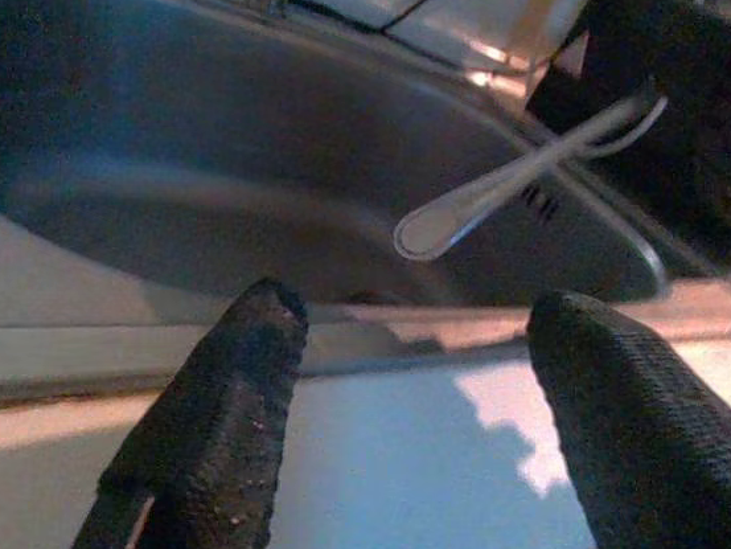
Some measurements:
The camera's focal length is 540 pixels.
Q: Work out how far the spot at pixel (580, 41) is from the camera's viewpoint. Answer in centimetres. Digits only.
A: 55.0
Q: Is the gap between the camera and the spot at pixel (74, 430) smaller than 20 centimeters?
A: Yes
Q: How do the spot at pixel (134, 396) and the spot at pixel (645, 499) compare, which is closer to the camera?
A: spot at pixel (645, 499)
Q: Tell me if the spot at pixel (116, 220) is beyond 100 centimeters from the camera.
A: No
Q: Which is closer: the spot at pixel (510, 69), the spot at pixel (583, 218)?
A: spot at pixel (583, 218)
